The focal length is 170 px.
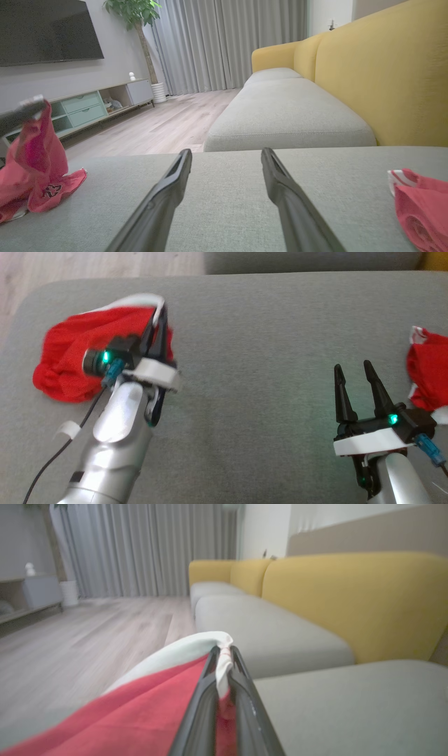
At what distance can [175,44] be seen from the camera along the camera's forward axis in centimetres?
349.1

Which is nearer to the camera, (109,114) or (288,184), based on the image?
(288,184)

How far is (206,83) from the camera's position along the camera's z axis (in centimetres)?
368.1

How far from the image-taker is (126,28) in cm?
284.7

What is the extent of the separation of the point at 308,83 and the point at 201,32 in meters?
2.94

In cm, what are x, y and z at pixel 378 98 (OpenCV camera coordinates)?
(48.0, -13.0, 52.3)

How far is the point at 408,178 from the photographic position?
194mm

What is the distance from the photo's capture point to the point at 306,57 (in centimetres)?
149.2

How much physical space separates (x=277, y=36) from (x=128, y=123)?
2.87 m

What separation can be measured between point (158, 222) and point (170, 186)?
0.053 feet

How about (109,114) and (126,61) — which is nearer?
(109,114)

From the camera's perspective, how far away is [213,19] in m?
3.16

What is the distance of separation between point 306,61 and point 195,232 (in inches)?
66.23

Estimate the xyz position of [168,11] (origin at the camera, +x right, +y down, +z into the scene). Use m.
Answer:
(-1.090, -2.479, 3.269)

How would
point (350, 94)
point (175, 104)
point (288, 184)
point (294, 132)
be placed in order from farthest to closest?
point (175, 104)
point (350, 94)
point (294, 132)
point (288, 184)

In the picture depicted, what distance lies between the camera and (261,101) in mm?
796

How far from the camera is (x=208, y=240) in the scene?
196mm

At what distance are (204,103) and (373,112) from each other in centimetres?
231.1

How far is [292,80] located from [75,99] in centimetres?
214.7

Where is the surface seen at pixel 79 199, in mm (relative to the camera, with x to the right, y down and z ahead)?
(-265, 110, 308)

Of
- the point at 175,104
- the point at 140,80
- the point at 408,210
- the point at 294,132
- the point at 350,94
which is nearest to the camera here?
the point at 408,210

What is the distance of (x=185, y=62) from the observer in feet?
11.83

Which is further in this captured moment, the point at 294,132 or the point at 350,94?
the point at 350,94
